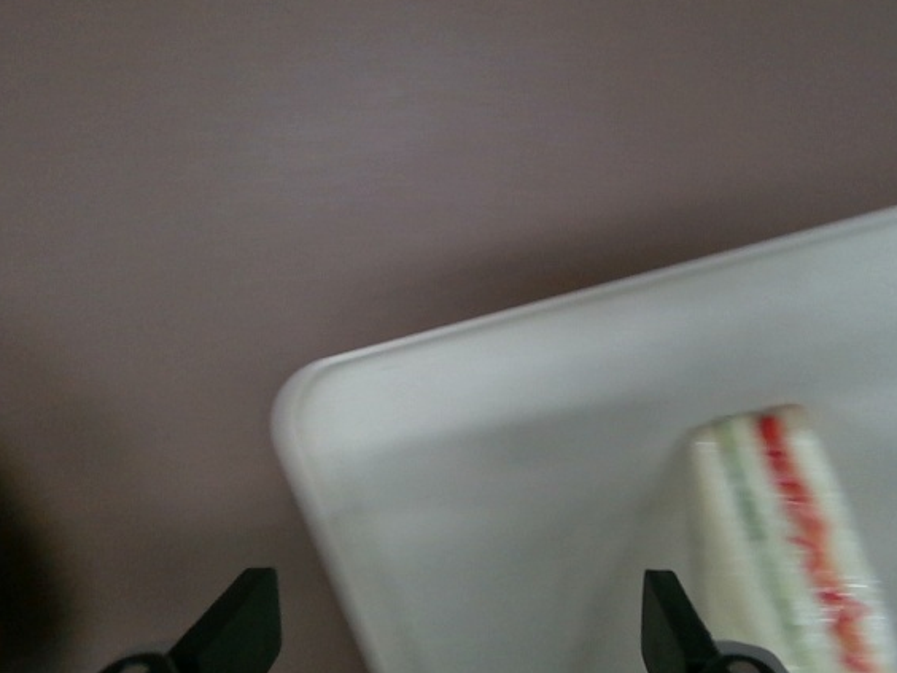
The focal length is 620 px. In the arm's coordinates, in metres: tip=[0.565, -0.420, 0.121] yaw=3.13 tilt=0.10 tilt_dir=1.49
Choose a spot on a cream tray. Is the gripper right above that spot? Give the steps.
Cream tray: at (508, 451)
Going straight down, the gripper lands at: (485, 424)
Error right in the image ~ 0.010 m
Error up in the image ~ -0.014 m
Image right, in the arm's axes = (cos(yaw), sin(yaw)) = (cos(3.13), sin(3.13)) = (-1.000, 0.012)
Image up, in the arm's axes = (-sin(yaw), cos(yaw)) = (-0.012, -1.000)
Move = error right * image right + error up * image up = 0.010 * (-1.000, 0.012) + (-0.014) * (-0.012, -1.000) = (-0.010, 0.014) m
Target = tip + move = (0.565, -0.420) + (-0.010, 0.014) = (0.555, -0.406) m
Distance to move = sqrt((-0.010)**2 + 0.014**2) = 0.017 m
Lined up (within 0.02 m)? 0.017 < 0.02, so yes
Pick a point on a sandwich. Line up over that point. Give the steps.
Sandwich: at (792, 546)
Going straight down, the gripper lands at: (485, 424)
Error right in the image ~ 0.115 m
Error up in the image ~ -0.026 m
Image right, in the arm's axes = (cos(yaw), sin(yaw)) = (cos(3.13), sin(3.13)) = (-1.000, 0.012)
Image up, in the arm's axes = (-sin(yaw), cos(yaw)) = (-0.012, -1.000)
Move = error right * image right + error up * image up = 0.115 * (-1.000, 0.012) + (-0.026) * (-0.012, -1.000) = (-0.115, 0.027) m
Target = tip + move = (0.565, -0.420) + (-0.115, 0.027) = (0.450, -0.393) m
Distance to move = sqrt((-0.115)**2 + 0.027**2) = 0.118 m
Lined up to begin with (within 0.02 m)? 0.118 >= 0.02, so no
